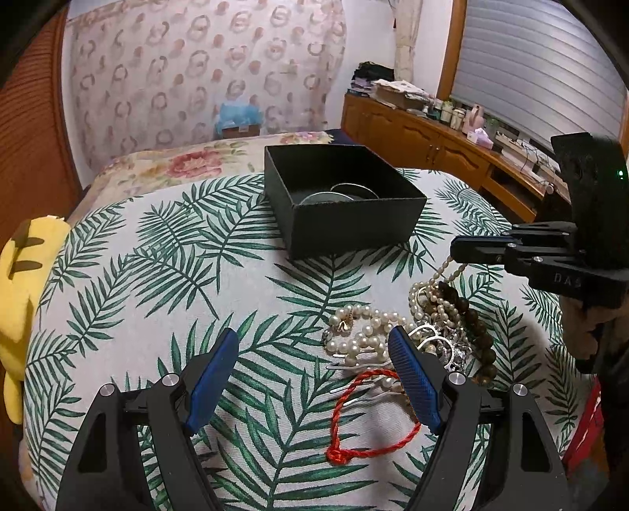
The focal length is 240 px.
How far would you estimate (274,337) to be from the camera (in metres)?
0.157

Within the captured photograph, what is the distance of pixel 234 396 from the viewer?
12.5cm

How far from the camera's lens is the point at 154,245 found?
0.657 feet

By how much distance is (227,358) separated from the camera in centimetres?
9.7

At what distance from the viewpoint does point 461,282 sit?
210 mm

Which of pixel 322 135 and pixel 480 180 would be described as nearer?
pixel 480 180

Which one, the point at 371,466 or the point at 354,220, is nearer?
the point at 371,466

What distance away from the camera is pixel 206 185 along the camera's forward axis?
27.3 centimetres

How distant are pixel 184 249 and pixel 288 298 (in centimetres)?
11.1

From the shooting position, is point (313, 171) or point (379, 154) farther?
point (379, 154)

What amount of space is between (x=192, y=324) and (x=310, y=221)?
0.115 m

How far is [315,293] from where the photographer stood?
0.185m

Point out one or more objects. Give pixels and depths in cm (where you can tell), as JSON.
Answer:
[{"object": "small-pearl strand", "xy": [442, 271]}, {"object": "dark wooden bead bracelet", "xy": [474, 326]}, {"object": "red cord bracelet", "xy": [368, 417]}, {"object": "black box", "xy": [393, 220], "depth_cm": 20.6}, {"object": "wooden sideboard", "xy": [425, 134], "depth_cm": 127.0}, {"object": "yellow plush toy", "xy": [16, 287]}]

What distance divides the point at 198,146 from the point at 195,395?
4.488ft

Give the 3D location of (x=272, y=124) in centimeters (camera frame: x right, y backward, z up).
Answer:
(-36.0, -180.6, 123.5)

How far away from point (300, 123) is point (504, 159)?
1.661 meters

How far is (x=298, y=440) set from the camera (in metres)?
0.112

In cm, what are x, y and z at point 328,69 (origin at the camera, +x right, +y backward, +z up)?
(11.9, -157.5, 171.7)
